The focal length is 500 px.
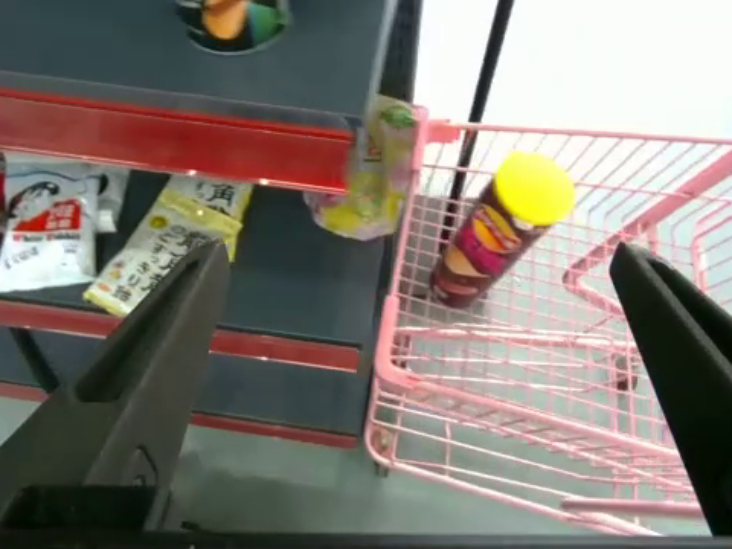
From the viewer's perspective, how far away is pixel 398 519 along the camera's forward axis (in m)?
1.03

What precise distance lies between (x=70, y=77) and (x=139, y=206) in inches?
19.07

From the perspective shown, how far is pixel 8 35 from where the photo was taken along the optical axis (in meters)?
0.30

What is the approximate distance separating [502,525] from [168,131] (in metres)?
1.02

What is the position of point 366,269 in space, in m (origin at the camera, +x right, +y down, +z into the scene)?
(0.002, -0.007, 0.705)

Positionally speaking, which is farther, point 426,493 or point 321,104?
point 426,493

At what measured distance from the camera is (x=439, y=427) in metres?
1.09

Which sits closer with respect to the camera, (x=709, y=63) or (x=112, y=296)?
(x=112, y=296)

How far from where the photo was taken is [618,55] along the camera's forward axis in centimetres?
164.7

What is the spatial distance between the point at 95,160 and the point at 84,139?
1.5cm

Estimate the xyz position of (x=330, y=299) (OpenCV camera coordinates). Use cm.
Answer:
(-4.8, 3.5, 68.6)

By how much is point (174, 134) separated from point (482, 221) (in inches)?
10.32

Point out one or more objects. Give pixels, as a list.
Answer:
- pale yellow-green packet [366,168]

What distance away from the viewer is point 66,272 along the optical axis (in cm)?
68.4

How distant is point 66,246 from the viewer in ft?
2.25

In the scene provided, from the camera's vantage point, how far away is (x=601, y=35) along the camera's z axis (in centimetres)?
168.4

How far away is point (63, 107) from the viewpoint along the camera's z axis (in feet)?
0.95

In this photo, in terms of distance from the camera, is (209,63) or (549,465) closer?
(209,63)
